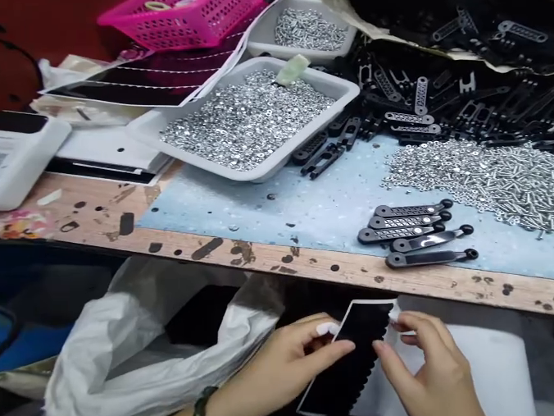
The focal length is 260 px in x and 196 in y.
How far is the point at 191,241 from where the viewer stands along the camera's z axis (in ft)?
1.094

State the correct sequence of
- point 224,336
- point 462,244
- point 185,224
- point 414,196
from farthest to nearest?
point 224,336 → point 185,224 → point 414,196 → point 462,244

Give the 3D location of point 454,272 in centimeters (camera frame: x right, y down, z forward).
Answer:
(18.9, 9.7, 24.3)

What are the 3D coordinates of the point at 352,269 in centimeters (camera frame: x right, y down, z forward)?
(8.1, 8.8, 27.5)

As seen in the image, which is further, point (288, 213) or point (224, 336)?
point (224, 336)

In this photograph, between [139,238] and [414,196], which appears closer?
[414,196]

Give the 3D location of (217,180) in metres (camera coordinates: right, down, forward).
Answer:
(-0.069, -0.048, 0.373)

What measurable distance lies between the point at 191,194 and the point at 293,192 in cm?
12.1

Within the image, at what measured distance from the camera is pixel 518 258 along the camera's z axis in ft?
0.756

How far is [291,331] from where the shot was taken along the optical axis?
0.267 m

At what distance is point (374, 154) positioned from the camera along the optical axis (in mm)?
345

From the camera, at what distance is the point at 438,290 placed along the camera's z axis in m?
0.241

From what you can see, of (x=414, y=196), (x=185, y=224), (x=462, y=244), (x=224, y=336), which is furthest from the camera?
(x=224, y=336)

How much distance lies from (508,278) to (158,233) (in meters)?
0.392

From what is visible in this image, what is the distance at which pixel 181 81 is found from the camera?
507 mm

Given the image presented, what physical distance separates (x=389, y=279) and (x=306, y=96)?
365mm

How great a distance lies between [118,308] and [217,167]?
34.4 cm

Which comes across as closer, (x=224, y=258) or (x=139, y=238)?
(x=224, y=258)

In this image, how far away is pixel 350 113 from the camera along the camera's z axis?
35.9 centimetres

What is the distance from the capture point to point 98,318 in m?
0.464

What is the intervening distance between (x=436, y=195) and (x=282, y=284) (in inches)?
12.41

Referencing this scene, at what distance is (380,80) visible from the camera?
0.336 metres

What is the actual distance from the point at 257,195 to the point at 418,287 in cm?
23.5
